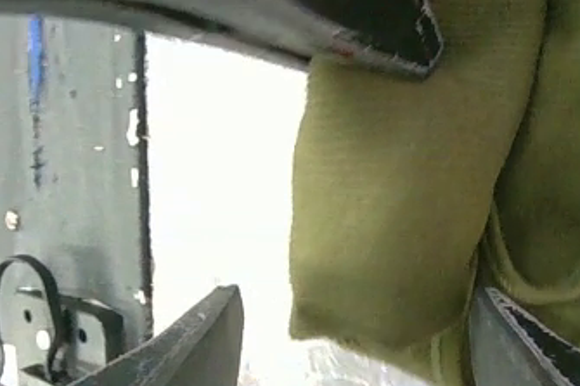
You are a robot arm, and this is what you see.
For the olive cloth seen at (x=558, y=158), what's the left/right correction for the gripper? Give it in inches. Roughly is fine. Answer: The side-to-side move that centers the gripper on the olive cloth seen at (x=558, y=158) is 2 inches right.
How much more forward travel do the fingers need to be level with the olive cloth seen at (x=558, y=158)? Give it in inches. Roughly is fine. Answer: For the fingertips to be even with the olive cloth seen at (x=558, y=158), the arm must advance 1 inch.
